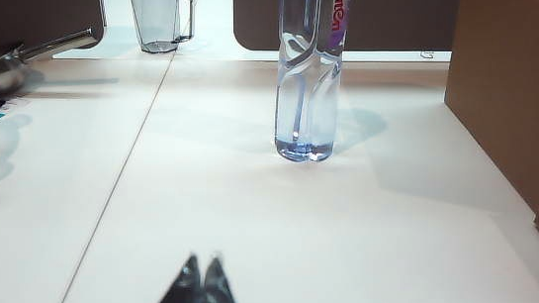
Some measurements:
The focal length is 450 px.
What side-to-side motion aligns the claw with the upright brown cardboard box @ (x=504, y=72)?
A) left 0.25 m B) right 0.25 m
B) right 0.25 m
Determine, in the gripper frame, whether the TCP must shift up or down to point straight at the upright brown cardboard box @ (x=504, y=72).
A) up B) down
B) down
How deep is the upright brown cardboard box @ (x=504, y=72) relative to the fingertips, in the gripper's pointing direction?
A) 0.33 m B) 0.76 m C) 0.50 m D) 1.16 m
A) 0.33 m
